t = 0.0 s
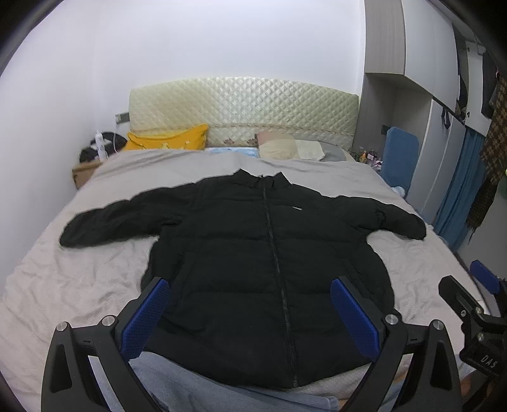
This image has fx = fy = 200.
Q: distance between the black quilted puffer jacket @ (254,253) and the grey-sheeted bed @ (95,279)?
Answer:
42.4 cm.
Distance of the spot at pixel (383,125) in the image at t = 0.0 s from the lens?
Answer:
123.2 cm.
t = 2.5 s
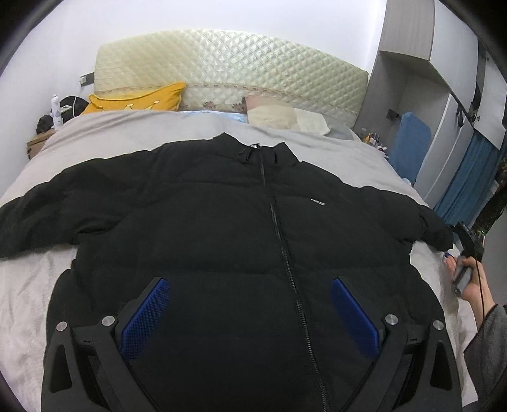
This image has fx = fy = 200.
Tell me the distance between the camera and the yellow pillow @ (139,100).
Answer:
71.5 cm.
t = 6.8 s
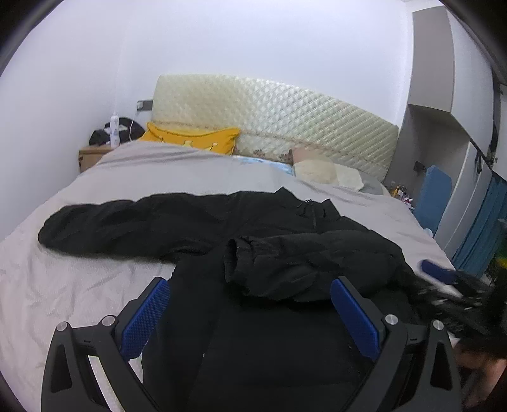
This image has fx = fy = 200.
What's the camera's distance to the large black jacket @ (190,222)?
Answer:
39.4 cm.
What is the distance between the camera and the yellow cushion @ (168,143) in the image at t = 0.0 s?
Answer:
110.5 cm.
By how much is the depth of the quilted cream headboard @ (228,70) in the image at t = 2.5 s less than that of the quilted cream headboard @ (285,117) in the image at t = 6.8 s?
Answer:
24.5 cm.
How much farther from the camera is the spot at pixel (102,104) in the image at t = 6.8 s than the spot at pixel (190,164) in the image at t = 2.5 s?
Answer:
61.2 cm.
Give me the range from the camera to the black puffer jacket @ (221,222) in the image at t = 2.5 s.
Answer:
27.2 cm.
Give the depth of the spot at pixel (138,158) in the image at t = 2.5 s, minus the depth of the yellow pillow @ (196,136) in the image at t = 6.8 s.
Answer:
-69.9 cm.
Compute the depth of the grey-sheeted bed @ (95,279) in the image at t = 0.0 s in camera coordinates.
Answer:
37.2 cm.
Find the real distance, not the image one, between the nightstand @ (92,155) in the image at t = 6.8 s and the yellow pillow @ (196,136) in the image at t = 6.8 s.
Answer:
72.7 cm.
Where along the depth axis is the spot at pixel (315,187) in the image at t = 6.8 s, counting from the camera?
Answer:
80.0 cm.
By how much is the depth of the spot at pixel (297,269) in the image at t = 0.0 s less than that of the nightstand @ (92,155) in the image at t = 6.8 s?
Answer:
49.5 cm.
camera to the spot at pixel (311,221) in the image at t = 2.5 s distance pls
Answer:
30.8 cm.
